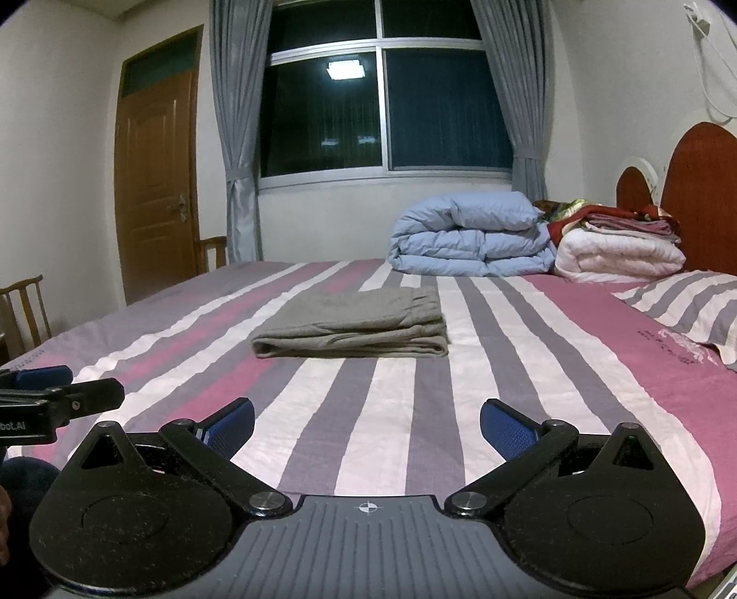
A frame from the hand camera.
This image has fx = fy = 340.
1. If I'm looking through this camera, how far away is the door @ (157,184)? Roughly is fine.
About 191 cm.
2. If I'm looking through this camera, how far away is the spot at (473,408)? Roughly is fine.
About 33 cm.
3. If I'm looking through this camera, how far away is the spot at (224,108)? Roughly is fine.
About 166 cm.
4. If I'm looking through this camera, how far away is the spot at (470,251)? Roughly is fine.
About 102 cm.
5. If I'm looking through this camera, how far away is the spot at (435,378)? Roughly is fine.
About 40 cm.
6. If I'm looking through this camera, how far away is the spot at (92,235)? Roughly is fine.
About 186 cm.
